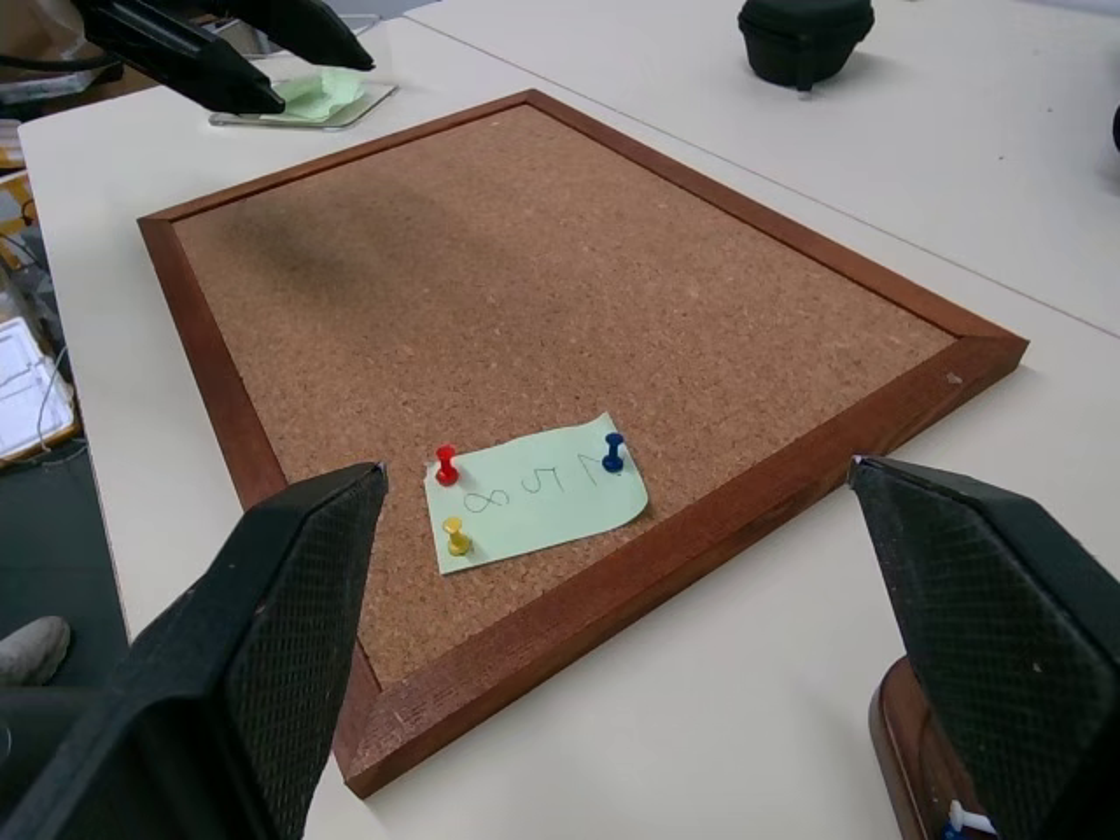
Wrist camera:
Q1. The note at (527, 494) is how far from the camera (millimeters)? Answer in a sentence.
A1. Relative to the camera, the note at (527, 494) sits at a depth of 243mm.

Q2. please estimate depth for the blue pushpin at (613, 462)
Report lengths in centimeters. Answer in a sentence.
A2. From where the picture was taken, the blue pushpin at (613, 462) is about 24.6cm away.

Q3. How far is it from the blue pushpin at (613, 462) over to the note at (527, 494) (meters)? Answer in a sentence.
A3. The direct distance between the blue pushpin at (613, 462) and the note at (527, 494) works out to 0.033m.

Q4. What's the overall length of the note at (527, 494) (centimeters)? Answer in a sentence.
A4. From one end to the other, the note at (527, 494) is roughly 7.4cm.

